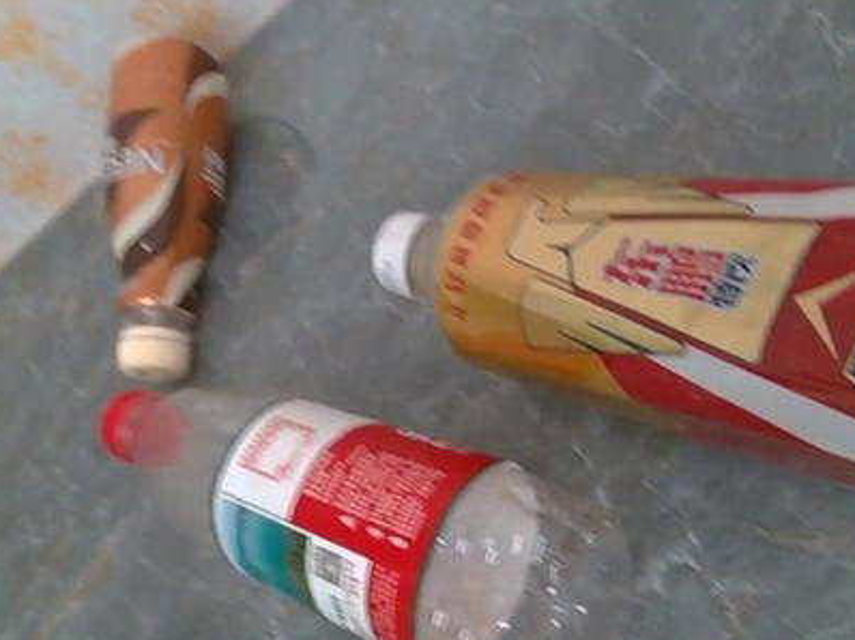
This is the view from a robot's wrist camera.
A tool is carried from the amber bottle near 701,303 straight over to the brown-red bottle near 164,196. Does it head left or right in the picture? left
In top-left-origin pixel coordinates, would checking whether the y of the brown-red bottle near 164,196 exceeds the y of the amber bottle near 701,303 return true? no
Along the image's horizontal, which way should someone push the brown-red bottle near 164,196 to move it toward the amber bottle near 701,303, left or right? right
